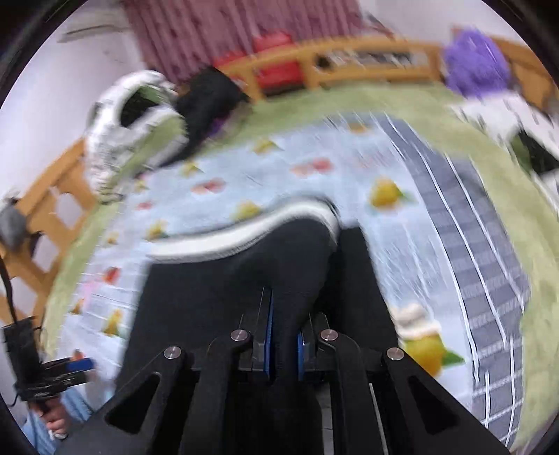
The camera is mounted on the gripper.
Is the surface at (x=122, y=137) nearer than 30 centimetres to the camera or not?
no
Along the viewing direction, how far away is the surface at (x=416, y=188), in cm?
About 29.2 centimetres.
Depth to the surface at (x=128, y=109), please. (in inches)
Maybe 20.9 inches.
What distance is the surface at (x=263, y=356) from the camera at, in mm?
72 millimetres, roughly.
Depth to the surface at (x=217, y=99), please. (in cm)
That's 63.7 centimetres.
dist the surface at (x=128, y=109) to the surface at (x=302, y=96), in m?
I get 0.720 metres.
